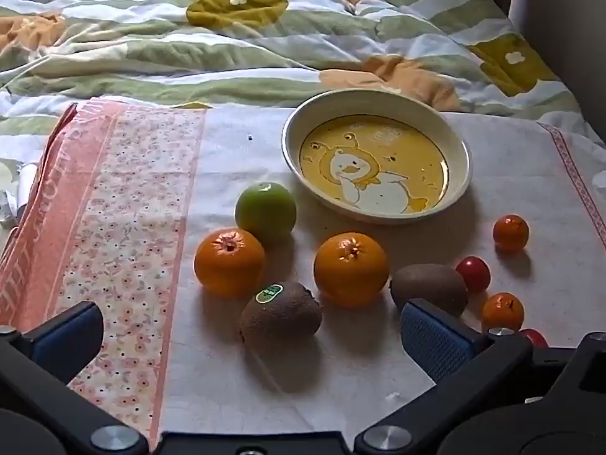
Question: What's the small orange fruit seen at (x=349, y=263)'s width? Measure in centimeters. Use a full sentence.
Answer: Side to side, the width of the small orange fruit seen at (x=349, y=263) is about 5.8 cm.

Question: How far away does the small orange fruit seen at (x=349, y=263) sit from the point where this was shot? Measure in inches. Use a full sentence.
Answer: The small orange fruit seen at (x=349, y=263) sits 13.5 in from the camera.

